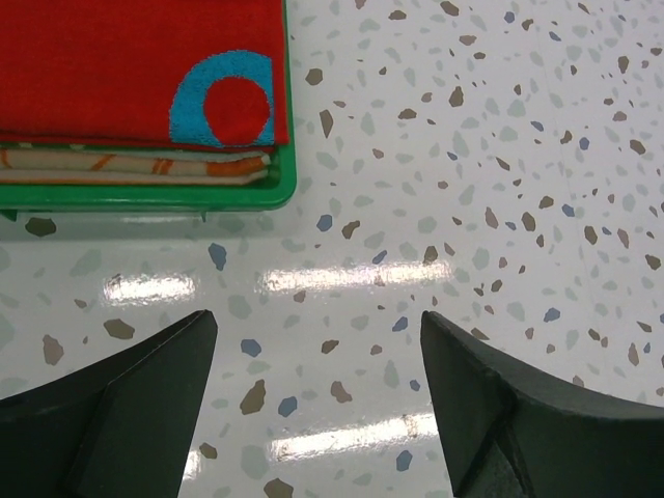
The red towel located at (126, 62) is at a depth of 0.242 m.
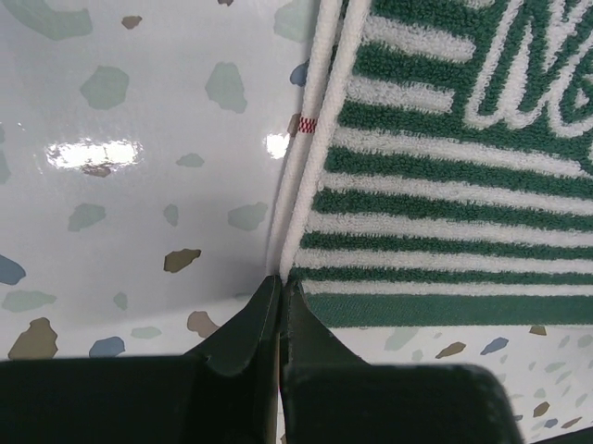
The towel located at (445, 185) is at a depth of 0.147 m.
